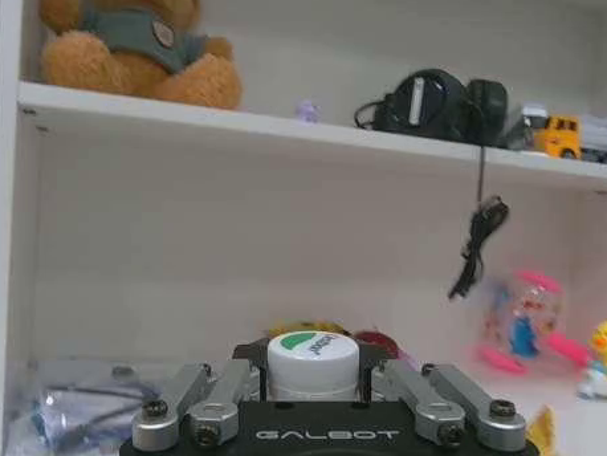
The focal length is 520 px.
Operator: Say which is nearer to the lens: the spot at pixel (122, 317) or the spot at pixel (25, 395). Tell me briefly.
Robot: It looks like the spot at pixel (25, 395) is nearer.
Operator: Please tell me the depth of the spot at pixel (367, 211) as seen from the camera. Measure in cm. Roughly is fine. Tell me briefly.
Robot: Roughly 85 cm from the viewpoint.
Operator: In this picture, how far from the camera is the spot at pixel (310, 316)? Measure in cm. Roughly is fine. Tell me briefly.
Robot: Roughly 82 cm.
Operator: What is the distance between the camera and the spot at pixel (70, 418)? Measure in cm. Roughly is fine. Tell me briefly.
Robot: Its depth is about 47 cm.
